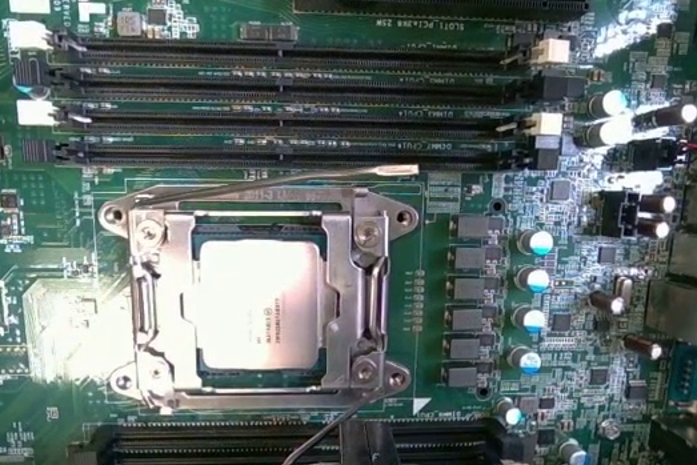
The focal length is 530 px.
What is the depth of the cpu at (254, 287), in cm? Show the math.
Real size: about 4.2 cm
Opposite edges: (254, 239), (254, 369)
Size in the image = 369 - 239 = 130 px
Depth = focal length * real size / size in the image = 530 * 4.2 / 130 = 17.1 cm
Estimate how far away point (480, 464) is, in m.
0.187
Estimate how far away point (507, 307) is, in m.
0.181
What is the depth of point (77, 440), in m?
0.181
